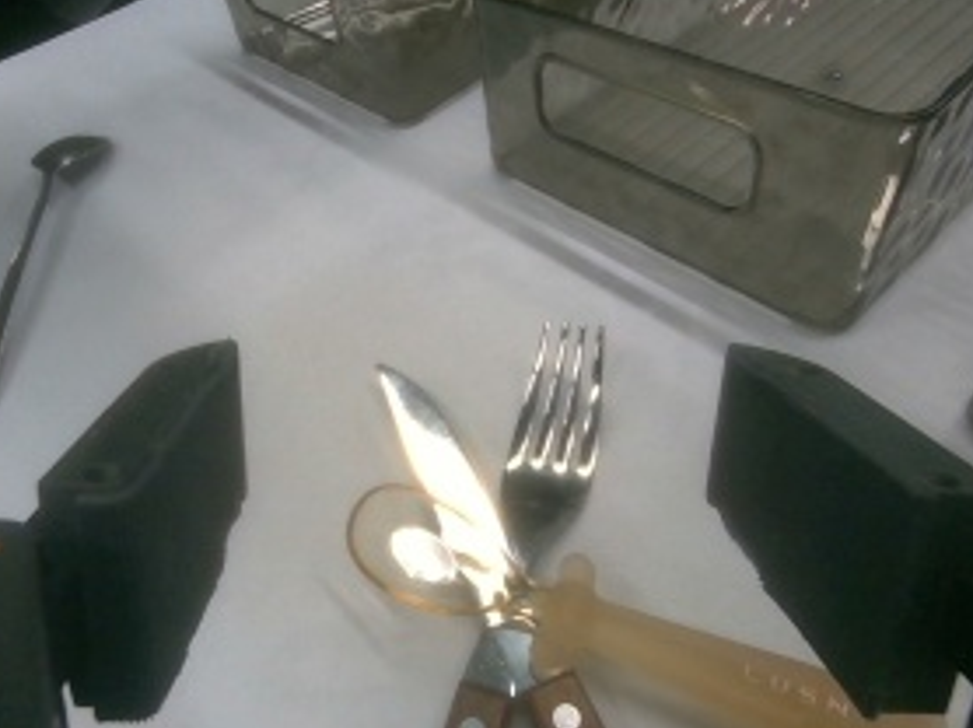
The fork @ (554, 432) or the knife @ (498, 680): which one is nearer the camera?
the knife

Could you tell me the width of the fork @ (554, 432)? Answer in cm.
approx. 2.3 cm

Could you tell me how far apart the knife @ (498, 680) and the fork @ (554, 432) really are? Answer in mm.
approx. 75 mm

